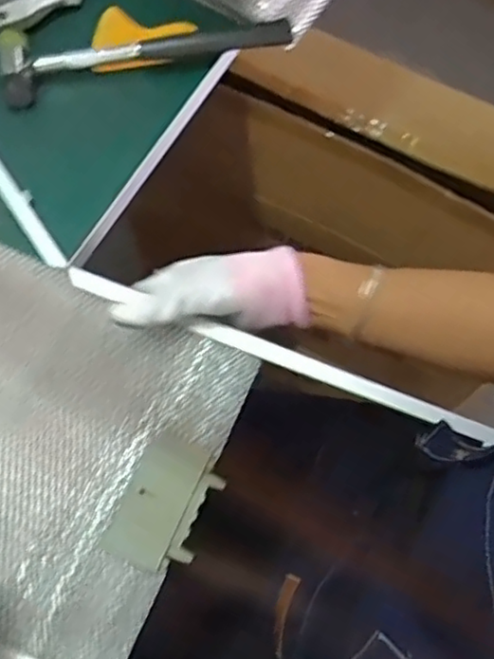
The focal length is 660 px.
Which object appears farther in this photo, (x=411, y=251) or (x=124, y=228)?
(x=124, y=228)

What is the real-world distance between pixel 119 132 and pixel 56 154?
6.0 centimetres

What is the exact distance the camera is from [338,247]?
74.4cm

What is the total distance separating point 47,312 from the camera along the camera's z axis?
1.604ft

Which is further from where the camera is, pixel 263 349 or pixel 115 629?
pixel 263 349

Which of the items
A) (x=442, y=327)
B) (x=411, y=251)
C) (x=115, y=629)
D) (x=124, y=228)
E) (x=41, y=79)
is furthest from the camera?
(x=124, y=228)

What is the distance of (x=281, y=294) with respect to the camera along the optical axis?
462 mm

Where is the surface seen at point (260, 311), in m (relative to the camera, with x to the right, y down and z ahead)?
(0.010, -0.013, 0.472)

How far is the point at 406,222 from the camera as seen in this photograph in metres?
0.670

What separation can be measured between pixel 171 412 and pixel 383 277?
179 mm

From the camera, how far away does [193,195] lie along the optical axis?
787mm

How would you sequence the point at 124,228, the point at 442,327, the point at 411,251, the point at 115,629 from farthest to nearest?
the point at 124,228 > the point at 411,251 > the point at 442,327 > the point at 115,629

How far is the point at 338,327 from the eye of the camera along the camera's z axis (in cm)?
47.8

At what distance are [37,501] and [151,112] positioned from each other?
13.87 inches

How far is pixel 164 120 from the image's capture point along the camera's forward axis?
0.611 metres

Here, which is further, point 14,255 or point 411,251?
point 411,251

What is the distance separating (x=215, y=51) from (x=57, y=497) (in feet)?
1.258

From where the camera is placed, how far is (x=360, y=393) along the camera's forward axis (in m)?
0.452

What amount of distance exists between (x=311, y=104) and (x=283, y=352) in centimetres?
42.3

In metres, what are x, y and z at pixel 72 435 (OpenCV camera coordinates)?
(-0.122, 0.075, 0.464)

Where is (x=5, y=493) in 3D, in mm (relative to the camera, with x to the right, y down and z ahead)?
(-164, 112, 451)

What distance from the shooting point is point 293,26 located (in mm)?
579

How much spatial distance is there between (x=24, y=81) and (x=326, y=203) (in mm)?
308
